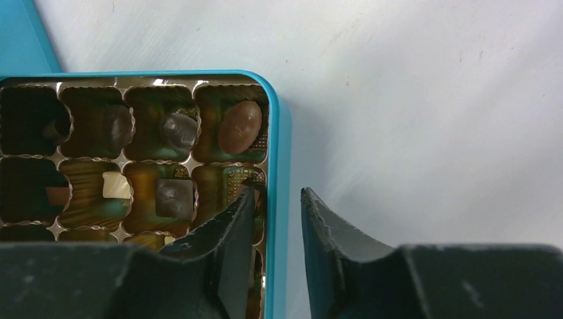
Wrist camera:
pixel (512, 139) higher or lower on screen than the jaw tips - higher
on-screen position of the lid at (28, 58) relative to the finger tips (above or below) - above
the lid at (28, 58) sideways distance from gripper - 21.7 centimetres to the left
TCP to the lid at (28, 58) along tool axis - 14.3 centimetres
